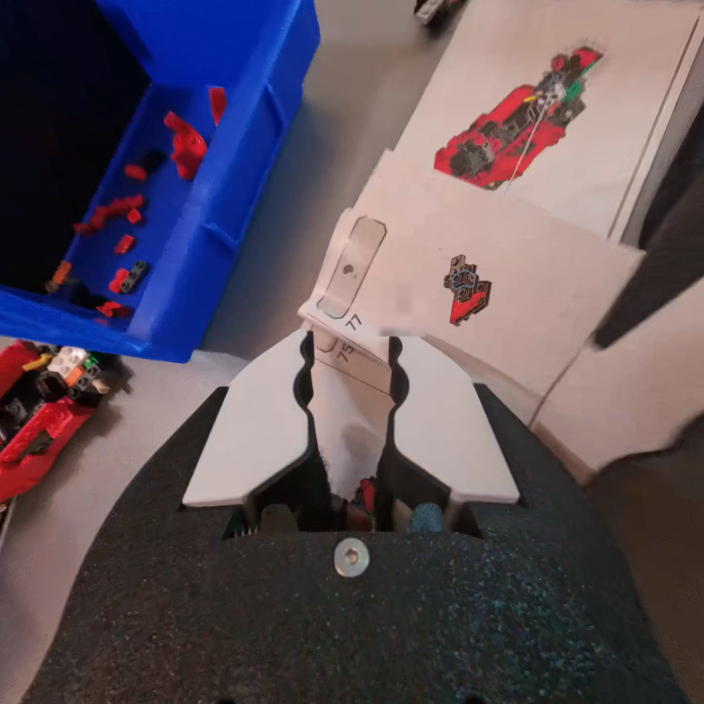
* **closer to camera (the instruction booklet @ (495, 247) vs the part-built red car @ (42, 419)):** the instruction booklet
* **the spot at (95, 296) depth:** 8in
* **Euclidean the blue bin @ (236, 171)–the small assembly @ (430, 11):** 6in
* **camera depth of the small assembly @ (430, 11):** 7in
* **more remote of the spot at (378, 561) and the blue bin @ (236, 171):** the blue bin @ (236, 171)
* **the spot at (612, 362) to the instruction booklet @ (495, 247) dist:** 3in
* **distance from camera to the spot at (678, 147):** 6in
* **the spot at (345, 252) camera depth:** 6in
